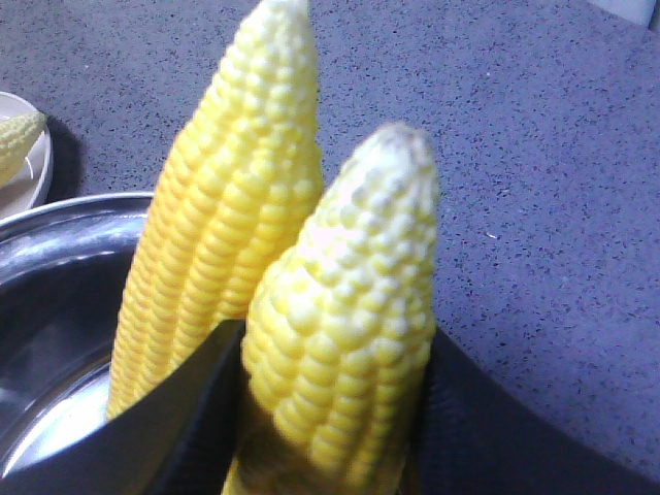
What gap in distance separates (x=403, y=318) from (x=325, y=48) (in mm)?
373

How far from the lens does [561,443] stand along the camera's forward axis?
72 mm

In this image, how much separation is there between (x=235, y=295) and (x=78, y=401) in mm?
159

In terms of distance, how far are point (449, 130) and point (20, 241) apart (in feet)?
0.895

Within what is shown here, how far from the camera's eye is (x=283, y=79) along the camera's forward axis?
4.23 inches

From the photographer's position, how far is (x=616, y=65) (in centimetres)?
37.1

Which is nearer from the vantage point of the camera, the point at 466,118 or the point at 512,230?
the point at 512,230

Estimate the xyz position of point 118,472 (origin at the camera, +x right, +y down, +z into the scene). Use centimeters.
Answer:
(-2.5, 2.9, 6.1)

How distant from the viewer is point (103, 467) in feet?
0.203

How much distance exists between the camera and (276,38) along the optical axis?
0.348 feet

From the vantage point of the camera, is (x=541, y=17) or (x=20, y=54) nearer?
(x=541, y=17)

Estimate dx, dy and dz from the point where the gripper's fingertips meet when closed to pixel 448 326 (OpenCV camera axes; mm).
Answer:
(67, 26, 171)

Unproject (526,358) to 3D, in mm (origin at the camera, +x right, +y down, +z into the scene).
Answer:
(105, 70, 276)

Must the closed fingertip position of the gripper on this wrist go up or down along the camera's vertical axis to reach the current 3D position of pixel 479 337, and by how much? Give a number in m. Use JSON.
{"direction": "down", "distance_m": 0.031}

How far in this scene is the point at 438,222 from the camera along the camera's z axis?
32.3 centimetres

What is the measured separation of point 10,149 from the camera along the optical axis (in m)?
0.359

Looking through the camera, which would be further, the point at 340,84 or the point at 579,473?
the point at 340,84

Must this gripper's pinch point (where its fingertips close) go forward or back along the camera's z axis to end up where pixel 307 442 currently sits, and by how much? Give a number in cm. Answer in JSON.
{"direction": "back", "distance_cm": 1.9}

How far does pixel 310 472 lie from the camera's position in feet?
0.340

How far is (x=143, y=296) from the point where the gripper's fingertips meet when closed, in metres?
0.050

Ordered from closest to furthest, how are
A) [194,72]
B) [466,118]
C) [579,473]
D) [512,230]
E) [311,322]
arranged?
[579,473] → [311,322] → [512,230] → [466,118] → [194,72]

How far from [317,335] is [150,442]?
3.5 cm

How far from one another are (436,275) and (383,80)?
173 millimetres

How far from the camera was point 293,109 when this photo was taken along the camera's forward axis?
110 mm

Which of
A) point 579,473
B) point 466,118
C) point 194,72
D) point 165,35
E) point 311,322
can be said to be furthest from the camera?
point 165,35

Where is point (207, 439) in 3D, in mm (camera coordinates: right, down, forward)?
(-19, 33, 80)

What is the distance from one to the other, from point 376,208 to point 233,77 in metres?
0.043
